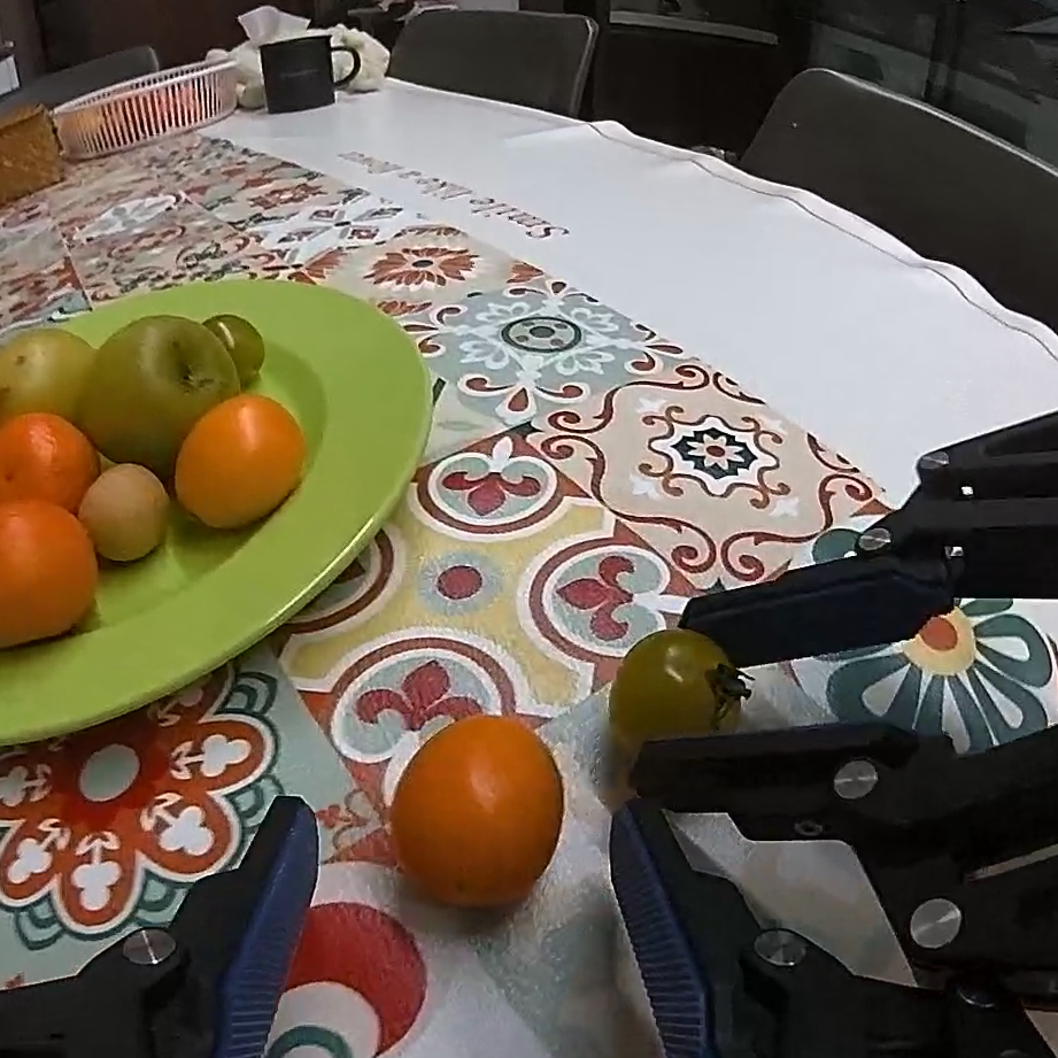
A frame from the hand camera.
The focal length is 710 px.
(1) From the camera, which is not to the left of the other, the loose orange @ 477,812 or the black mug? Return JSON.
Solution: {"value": "the loose orange"}
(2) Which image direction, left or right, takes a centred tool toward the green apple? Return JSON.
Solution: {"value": "left"}
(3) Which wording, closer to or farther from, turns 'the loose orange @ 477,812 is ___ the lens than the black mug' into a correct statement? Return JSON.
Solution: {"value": "closer to"}
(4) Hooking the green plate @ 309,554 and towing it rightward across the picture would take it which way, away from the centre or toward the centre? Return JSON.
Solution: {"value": "toward the centre"}
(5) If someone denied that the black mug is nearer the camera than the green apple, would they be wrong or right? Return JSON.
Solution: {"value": "right"}
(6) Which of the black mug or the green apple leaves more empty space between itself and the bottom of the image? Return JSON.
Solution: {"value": "the black mug"}
